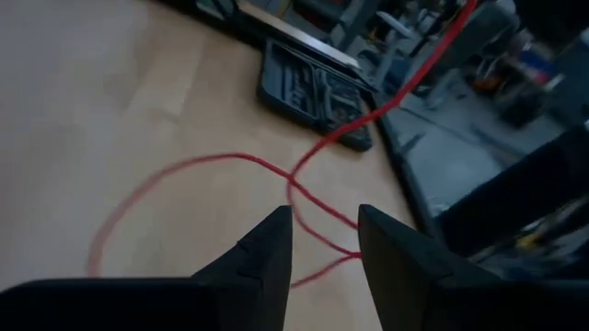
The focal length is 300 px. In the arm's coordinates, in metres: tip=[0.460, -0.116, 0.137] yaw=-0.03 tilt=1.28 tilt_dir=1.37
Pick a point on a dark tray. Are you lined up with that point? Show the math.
Dark tray: at (313, 92)
Going straight down, the gripper lands: below the image
Error right in the image ~ 0.068 m
Error up in the image ~ 0.340 m
Image right, in the arm's axes = (cos(yaw), sin(yaw)) = (cos(-0.03), sin(-0.03)) = (1.000, -0.030)
Image up, in the arm's axes = (-sin(yaw), cos(yaw)) = (0.030, 1.000)
Move = error right * image right + error up * image up = 0.068 * (1.000, -0.030) + 0.340 * (0.030, 1.000) = (0.078, 0.338) m
Target = tip + move = (0.460, -0.116) + (0.078, 0.338) = (0.538, 0.222) m
Length of the move = sqrt(0.078**2 + 0.338**2) = 0.347 m
Lined up (within 0.02 m)? 0.347 >= 0.02, so no
